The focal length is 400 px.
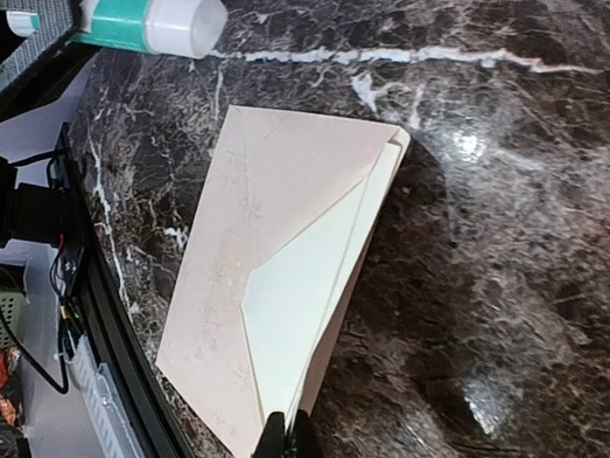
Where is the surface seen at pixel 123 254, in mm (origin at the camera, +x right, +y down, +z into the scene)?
(-138, 19, 283)

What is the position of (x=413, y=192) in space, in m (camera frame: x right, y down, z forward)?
(0.037, -0.012, 0.131)

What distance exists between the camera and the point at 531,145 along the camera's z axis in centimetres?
10.5

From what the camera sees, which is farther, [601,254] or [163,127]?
[163,127]

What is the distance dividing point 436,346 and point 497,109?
7.7cm

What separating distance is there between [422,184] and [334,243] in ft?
0.128

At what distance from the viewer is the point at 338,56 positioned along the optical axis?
0.162 meters

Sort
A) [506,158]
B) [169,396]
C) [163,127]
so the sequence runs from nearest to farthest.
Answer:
[506,158], [169,396], [163,127]

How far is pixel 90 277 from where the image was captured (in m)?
0.329

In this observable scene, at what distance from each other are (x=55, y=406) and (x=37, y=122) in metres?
0.405

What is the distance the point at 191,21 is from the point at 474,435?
5.82 inches

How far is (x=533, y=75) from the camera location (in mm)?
106

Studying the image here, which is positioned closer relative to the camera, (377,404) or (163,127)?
(377,404)

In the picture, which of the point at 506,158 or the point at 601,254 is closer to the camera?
the point at 601,254

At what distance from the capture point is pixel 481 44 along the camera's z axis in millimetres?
118

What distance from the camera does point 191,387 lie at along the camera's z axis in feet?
0.651

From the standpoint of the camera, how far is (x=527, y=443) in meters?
0.092

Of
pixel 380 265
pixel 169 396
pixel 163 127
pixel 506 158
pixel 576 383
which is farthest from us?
pixel 163 127

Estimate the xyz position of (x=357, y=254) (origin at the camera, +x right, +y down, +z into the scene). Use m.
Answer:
(0.018, 0.009, 0.137)

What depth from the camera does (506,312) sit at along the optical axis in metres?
0.105

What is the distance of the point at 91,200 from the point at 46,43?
284 mm

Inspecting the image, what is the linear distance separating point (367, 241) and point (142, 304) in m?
0.177

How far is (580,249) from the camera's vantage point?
9.3cm
